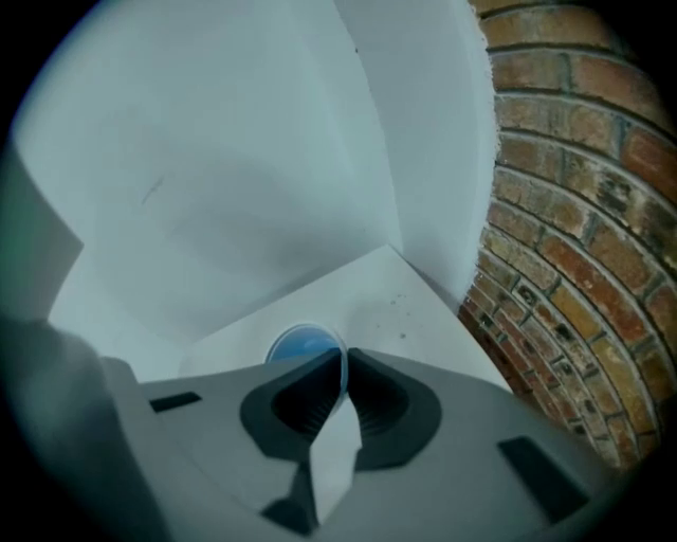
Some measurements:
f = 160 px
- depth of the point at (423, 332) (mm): 176
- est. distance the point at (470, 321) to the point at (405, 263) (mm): 408
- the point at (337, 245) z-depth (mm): 380
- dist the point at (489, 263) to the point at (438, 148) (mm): 276
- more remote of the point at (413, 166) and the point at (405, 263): point at (405, 263)
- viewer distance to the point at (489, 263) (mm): 287
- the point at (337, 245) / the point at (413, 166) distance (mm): 241
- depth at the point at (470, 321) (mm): 440
